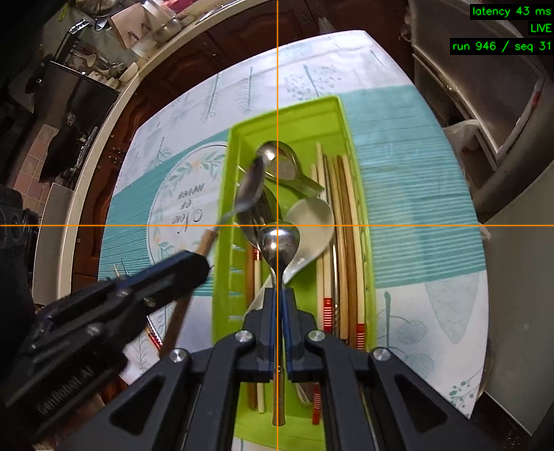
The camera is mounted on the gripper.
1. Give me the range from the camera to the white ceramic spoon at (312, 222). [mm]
164
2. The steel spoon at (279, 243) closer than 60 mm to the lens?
No
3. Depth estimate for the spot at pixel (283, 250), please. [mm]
127
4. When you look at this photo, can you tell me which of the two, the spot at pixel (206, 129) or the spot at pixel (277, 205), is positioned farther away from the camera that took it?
spot at pixel (206, 129)
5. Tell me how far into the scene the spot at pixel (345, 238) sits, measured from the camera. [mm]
163
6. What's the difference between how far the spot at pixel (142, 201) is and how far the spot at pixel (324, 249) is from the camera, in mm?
170
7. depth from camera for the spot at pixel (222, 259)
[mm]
167
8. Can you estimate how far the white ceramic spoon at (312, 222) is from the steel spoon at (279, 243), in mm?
48
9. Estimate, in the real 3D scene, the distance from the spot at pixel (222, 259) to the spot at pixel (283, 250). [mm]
63
